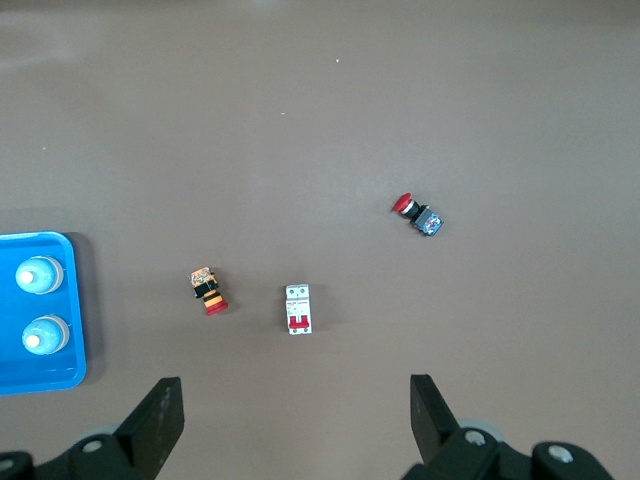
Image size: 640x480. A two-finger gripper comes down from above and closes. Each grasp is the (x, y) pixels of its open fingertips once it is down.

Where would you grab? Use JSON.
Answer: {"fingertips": [[281, 309], [315, 307]]}

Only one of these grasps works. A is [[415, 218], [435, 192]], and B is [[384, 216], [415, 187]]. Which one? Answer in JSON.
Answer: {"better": "B", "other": "finger_hits_object"}

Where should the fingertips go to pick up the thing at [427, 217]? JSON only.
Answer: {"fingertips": [[406, 227], [427, 202]]}

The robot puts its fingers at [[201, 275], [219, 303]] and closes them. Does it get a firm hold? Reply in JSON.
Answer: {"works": false, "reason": "too_narrow"}

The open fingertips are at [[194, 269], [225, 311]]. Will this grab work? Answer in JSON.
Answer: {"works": true}

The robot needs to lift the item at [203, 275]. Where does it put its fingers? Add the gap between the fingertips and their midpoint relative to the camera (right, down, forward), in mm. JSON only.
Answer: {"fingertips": [[193, 301], [229, 276]], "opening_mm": 74, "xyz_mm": [-188, 80, 654]}

